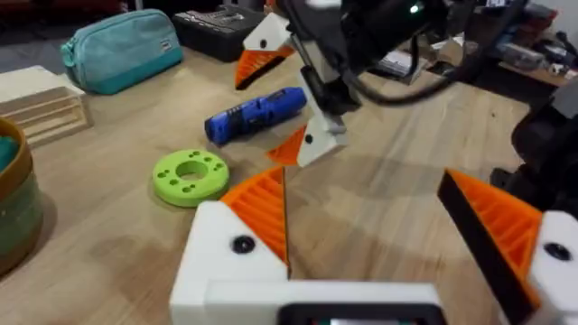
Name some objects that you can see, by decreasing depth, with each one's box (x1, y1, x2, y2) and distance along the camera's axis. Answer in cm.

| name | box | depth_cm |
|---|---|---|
| teal pencil case | [61, 9, 182, 95] | 52.5 |
| wooden box | [0, 66, 92, 147] | 42.4 |
| green plastic ring | [153, 150, 229, 208] | 39.4 |

